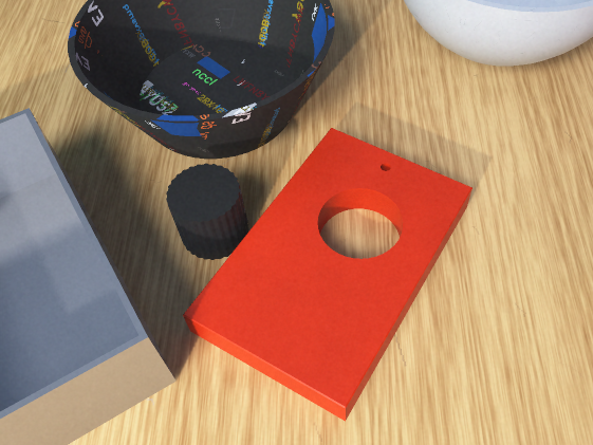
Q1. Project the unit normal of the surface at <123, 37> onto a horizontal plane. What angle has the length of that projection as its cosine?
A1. Approximately 23°.

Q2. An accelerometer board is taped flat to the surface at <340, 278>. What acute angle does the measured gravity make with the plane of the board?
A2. Approximately 90°.

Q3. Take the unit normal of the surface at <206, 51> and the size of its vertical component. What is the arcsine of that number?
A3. Approximately 90°.

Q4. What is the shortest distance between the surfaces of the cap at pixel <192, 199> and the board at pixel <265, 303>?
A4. Approximately 0.6 centimeters.

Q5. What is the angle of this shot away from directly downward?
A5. Approximately 35°.

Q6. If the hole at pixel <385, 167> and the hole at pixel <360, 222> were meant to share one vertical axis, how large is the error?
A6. Approximately 3.3 centimeters.

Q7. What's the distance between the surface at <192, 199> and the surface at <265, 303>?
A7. Approximately 5.4 centimeters.

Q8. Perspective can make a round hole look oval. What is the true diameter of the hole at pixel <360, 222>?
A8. Approximately 3.7 centimeters.

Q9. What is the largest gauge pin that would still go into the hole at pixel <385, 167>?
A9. Approximately 0.5 centimeters.

